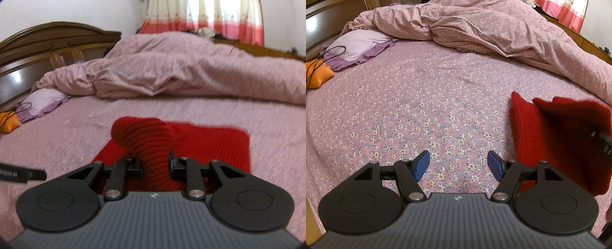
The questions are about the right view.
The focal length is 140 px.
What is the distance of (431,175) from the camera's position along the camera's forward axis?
19.2 cm

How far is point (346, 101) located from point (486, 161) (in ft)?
1.097

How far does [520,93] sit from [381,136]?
1.164ft

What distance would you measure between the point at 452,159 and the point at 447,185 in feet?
0.138

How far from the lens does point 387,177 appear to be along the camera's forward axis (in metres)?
0.085

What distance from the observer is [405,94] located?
0.302 metres

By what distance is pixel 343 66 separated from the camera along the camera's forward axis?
1.172 ft

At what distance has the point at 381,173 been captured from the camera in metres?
0.083

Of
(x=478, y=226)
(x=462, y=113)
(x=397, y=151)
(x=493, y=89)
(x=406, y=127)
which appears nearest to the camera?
(x=478, y=226)

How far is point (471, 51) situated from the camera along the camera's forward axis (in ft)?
1.657

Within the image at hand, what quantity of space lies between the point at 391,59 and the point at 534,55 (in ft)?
1.750

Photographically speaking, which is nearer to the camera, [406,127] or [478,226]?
[478,226]

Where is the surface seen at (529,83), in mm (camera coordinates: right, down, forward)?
(227, -119, 415)

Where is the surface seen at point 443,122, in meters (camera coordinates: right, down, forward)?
(-0.029, 0.004, 0.261)

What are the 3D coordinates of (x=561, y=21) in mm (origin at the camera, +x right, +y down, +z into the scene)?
(1679, -1624, 1448)

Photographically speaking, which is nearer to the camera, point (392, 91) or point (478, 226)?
point (478, 226)

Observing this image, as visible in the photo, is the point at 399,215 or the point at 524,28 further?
the point at 524,28

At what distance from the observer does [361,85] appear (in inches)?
12.07

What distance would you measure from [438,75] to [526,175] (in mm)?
343

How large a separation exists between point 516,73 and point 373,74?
17.97 inches

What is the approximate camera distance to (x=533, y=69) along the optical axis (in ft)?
1.605

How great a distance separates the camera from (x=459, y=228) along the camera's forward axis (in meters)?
0.041

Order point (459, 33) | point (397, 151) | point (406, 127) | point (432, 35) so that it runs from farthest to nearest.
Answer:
point (432, 35), point (459, 33), point (406, 127), point (397, 151)
